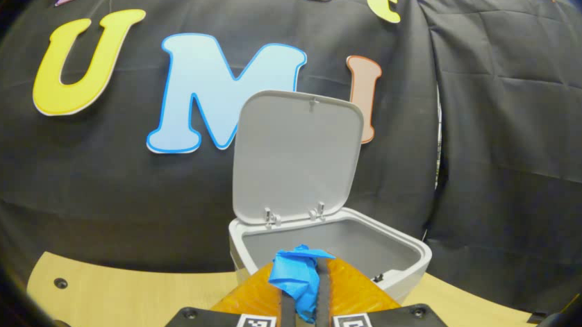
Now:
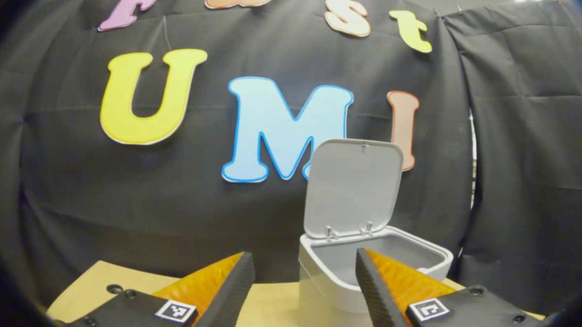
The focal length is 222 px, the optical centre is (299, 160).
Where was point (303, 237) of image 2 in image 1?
[234, 224]
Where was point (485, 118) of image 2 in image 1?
[453, 94]
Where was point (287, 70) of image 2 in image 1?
[233, 28]
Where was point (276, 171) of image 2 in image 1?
[210, 139]
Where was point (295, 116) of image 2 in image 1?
[236, 76]
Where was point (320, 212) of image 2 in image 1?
[255, 190]
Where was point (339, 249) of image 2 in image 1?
[281, 238]
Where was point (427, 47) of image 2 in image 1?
[395, 18]
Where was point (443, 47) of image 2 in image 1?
[413, 21]
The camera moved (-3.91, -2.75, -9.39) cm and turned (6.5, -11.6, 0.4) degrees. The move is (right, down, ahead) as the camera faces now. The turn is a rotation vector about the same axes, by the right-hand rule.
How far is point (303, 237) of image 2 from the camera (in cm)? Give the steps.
Same point in image 1: (234, 224)
Lens distortion: too large to triangulate
Depth by eye ≈ 38.0 cm
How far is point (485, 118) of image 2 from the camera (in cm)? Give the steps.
Same point in image 1: (453, 94)
Lens distortion: too large to triangulate
Depth by eye ≈ 70.7 cm
